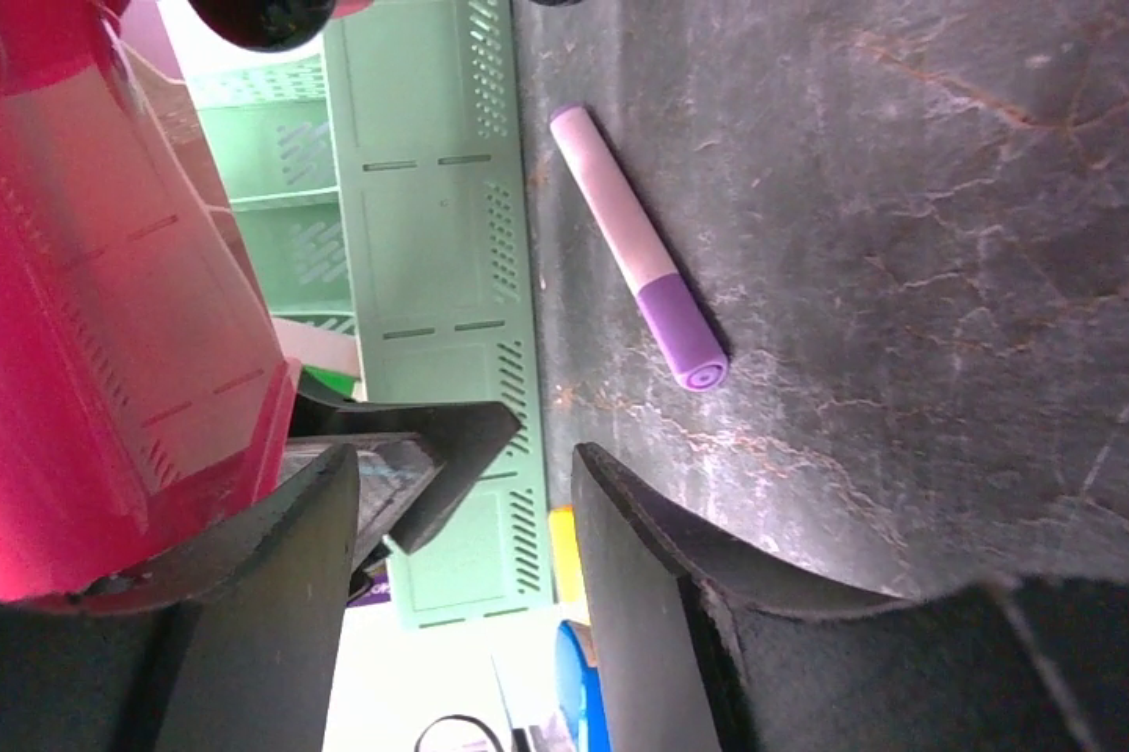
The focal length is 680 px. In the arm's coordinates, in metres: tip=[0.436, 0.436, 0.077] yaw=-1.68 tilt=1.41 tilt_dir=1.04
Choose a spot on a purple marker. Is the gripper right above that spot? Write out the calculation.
Purple marker: pixel (689, 345)
Spot straight below the gripper: (734, 427)
Error right in the image ≈ -0.012 m
Error up in the image ≈ 0.017 m
Image right, in the arm's axes = (cos(yaw), sin(yaw)) = (cos(-1.68), sin(-1.68)) = (-0.109, -0.994)
Image up, in the arm's axes = (-sin(yaw), cos(yaw)) = (0.994, -0.109)
Move = error right · image right + error up · image up = -0.012 · (-0.109, -0.994) + 0.017 · (0.994, -0.109) = (0.018, 0.010) m
Target = tip + move = (0.436, 0.436) + (0.018, 0.010) = (0.454, 0.446) m
Length of the move = √(0.018² + 0.010²) = 0.021 m
Lined up (within 0.02 m)? 0.021 ≥ 0.02, so no
